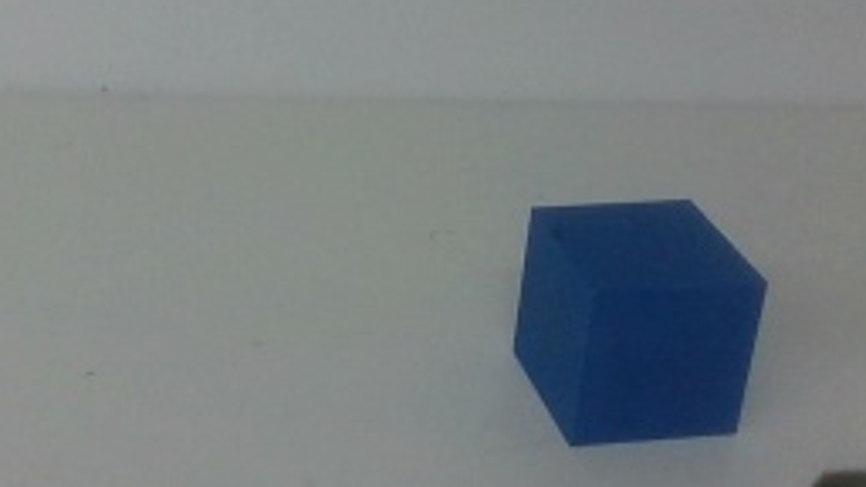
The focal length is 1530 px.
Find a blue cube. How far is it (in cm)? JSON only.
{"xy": [641, 319], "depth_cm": 42.2}
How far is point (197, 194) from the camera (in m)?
0.59
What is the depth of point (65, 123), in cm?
64.8
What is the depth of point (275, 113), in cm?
66.5
